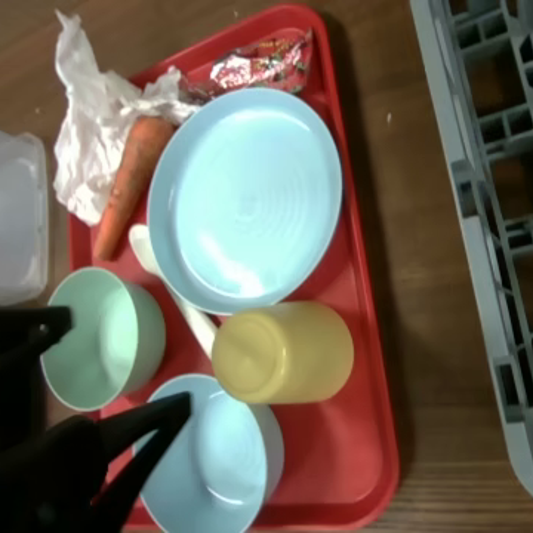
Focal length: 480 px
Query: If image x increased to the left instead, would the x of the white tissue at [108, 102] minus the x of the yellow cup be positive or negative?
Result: positive
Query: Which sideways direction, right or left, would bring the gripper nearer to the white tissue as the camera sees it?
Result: left
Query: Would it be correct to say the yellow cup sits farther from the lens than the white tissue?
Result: no
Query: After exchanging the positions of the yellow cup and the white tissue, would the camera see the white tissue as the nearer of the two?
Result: yes
